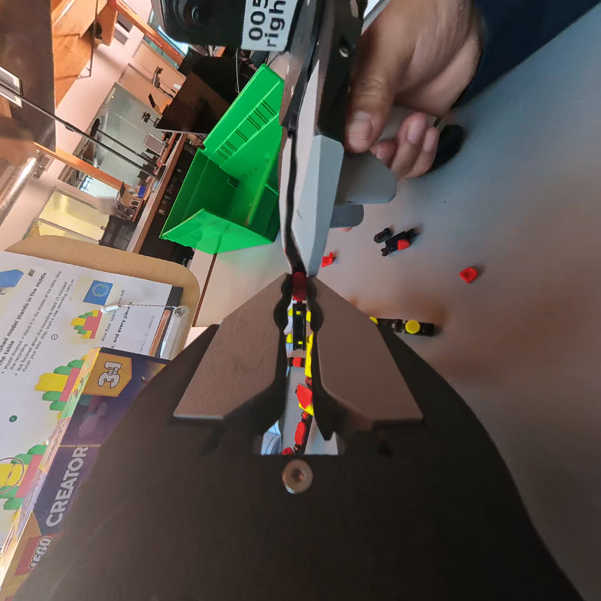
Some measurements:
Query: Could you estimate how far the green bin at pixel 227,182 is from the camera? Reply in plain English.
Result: The depth is 57.0 centimeters.
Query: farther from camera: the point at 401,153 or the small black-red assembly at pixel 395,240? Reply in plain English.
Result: Farther: the small black-red assembly at pixel 395,240
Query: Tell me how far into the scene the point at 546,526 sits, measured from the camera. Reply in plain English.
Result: Around 9.9 centimeters.
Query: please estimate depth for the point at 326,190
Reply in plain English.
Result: I'd estimate 12.2 centimeters.
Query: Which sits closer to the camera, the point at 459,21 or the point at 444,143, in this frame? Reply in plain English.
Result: The point at 459,21 is nearer the lens.
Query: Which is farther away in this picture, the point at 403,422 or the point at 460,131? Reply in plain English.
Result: The point at 460,131 is more distant.
